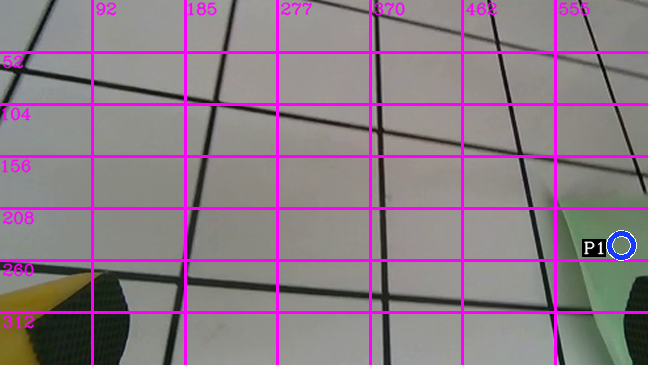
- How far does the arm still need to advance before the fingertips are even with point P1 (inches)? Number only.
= 7.6
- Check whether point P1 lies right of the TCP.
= Yes.
